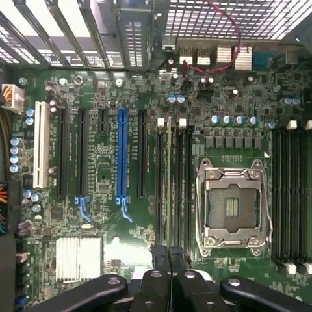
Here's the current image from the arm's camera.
How far does the camera sit from the surface at column 88, row 90, in centimetres? Reply in plain English.
About 26.9 cm from the camera.
does the motherboard at column 97, row 170 sit further than 21 cm away from the lens
Yes
Camera distance of the surface at column 285, row 25, in centimetres? Reply in plain English.
That's 21.7 cm.
If I'm looking through this camera, how far away is the surface at column 224, row 126, in centimetres? Reply in plain English.
Somewhere near 27.3 cm.
Out of the surface at column 81, row 39 and the surface at column 223, row 258, which is closer in? Reply in plain English.
Closer: the surface at column 81, row 39
Tell me the distance between the camera and the surface at column 243, row 135. Give it in centimetres. Reply in plain English.
Roughly 27.4 cm from the viewpoint.
